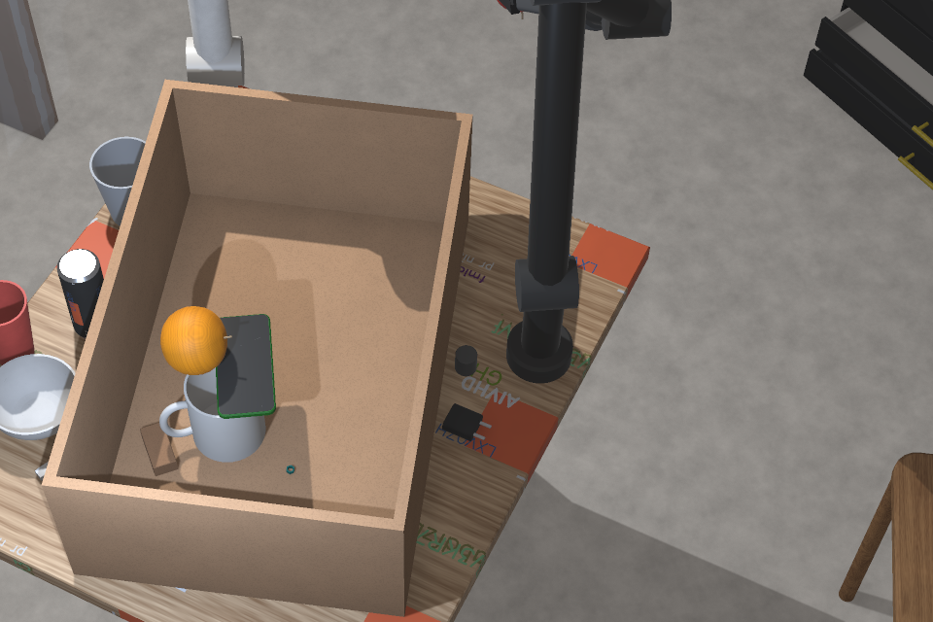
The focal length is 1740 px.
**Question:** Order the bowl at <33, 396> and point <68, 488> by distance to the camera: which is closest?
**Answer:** point <68, 488>

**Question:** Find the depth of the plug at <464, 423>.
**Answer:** 7.2 ft

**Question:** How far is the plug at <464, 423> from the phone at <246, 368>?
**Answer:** 0.9 ft

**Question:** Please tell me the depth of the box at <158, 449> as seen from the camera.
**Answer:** 7.1 ft

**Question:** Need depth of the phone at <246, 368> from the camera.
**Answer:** 6.9 ft

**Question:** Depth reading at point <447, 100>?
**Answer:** 12.1 ft

